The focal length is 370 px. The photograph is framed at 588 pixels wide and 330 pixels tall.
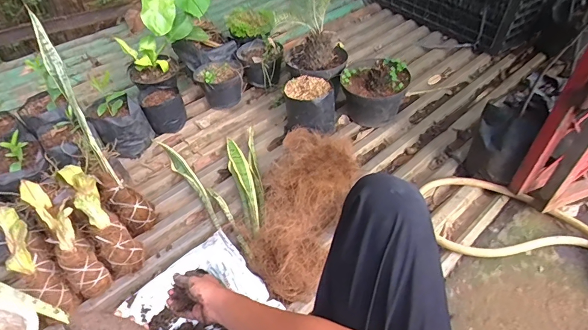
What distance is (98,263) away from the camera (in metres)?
0.84

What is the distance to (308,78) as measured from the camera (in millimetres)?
1137

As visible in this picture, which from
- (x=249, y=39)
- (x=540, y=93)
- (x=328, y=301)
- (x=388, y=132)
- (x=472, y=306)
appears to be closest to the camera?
(x=328, y=301)

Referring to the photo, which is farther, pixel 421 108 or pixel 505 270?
pixel 421 108

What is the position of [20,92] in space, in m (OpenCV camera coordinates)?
(-1.055, -0.280, 1.420)

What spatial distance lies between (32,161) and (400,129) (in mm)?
1058

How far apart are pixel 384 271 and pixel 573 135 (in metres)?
0.65

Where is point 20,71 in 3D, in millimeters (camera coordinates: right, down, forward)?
(-1098, -376, 1475)

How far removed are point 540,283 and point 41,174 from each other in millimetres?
1232

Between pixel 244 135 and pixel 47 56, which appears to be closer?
pixel 47 56

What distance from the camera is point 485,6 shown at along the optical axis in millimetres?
1532

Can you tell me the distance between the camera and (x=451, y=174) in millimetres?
1052

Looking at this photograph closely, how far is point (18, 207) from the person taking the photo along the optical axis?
2.875ft

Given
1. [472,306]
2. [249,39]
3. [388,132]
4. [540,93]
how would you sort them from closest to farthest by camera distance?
1. [472,306]
2. [540,93]
3. [388,132]
4. [249,39]

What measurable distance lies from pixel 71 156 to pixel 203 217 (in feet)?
1.29

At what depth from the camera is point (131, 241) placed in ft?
2.84

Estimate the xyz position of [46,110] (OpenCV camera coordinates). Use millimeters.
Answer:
(-731, -161, 1086)

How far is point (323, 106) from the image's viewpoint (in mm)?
1085

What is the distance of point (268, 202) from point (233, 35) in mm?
750

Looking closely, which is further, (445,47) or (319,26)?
(445,47)

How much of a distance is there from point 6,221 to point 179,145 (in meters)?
0.50

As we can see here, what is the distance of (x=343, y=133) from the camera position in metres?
1.16

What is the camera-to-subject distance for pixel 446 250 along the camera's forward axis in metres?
0.88
